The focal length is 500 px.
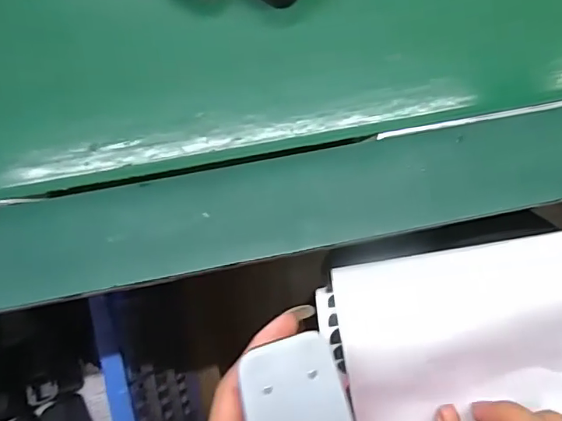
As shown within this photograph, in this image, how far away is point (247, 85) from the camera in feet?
4.46

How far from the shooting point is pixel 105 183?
0.29 m

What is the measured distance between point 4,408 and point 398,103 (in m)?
0.50

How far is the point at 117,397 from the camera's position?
1.536ft

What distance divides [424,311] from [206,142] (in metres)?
0.16

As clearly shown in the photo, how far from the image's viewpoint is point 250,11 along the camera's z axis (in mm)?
1272

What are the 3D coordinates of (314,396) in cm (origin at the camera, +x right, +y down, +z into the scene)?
(1.7, 8.2, 23.5)

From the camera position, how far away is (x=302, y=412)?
234mm

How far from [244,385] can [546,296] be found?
0.17 meters

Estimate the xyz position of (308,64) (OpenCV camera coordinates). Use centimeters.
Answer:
(8.4, -40.7, 134.3)

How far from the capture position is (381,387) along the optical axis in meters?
0.29

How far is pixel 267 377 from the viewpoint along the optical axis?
0.23m

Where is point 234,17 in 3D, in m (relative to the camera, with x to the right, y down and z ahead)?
(-0.115, -0.518, 1.311)

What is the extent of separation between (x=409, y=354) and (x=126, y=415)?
0.936ft

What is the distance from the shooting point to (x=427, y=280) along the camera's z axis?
0.29 metres

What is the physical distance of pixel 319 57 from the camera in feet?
4.38
